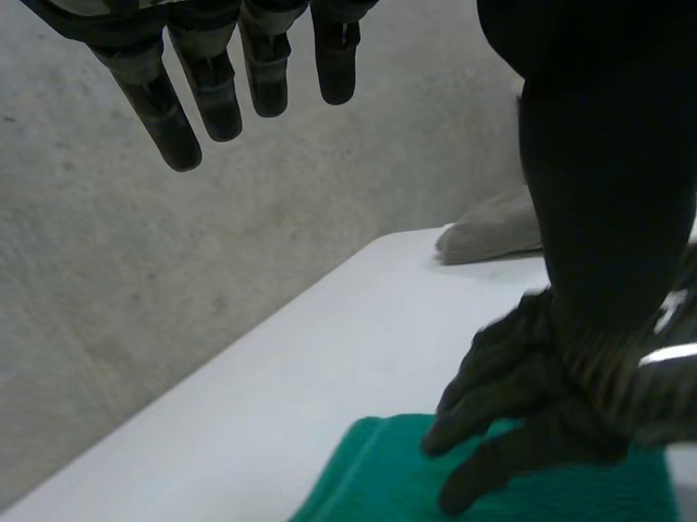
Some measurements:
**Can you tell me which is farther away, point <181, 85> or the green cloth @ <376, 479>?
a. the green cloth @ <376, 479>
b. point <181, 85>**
b.

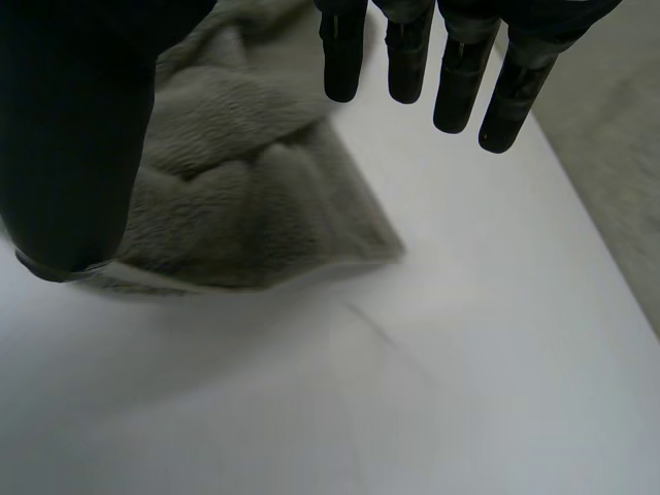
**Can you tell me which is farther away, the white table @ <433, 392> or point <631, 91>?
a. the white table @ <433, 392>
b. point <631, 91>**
b.

